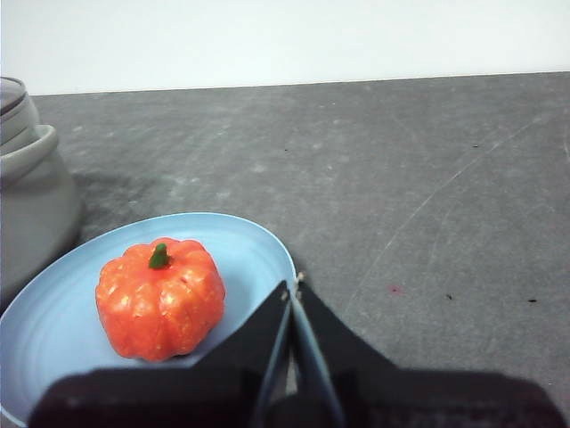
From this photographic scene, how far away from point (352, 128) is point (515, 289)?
1.045 feet

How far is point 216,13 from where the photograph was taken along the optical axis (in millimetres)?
706

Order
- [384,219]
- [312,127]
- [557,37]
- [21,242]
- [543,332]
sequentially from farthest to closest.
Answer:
[557,37]
[312,127]
[384,219]
[21,242]
[543,332]

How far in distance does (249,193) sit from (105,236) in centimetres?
14.7

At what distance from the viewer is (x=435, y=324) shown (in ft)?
0.863

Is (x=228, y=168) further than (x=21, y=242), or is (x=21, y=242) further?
(x=228, y=168)

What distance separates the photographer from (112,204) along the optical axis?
433 mm

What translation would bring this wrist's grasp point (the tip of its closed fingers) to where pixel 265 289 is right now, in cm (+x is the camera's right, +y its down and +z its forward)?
(-1.9, 3.1, 16.3)

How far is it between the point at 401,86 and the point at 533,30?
8.51 inches

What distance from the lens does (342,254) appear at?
329 mm

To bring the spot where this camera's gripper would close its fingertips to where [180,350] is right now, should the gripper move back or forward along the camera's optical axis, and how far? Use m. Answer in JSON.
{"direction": "forward", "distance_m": 0.105}

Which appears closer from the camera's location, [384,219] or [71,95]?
[384,219]

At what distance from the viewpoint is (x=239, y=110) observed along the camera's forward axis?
0.651 meters

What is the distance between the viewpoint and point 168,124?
0.629 m

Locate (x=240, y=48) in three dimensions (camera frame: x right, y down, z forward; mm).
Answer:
(-95, -298, 731)

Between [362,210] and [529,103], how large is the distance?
341mm

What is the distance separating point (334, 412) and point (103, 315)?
0.665ft

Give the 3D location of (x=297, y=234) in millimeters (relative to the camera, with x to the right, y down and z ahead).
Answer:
(4, 19, 359)

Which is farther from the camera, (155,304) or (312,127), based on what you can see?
(312,127)

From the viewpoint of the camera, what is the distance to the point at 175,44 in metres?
0.748

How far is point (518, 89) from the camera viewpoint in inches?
23.61

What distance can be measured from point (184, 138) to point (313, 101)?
0.712 ft

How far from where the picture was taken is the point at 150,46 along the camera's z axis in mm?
758

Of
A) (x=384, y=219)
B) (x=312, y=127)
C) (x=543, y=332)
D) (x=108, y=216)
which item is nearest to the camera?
(x=543, y=332)

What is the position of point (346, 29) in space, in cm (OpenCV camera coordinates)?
(9.2, -31.0, 68.2)

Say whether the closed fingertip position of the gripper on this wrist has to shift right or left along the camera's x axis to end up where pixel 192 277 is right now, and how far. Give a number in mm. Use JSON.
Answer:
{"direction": "left", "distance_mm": 60}

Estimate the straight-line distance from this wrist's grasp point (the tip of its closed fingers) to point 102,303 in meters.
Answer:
0.152
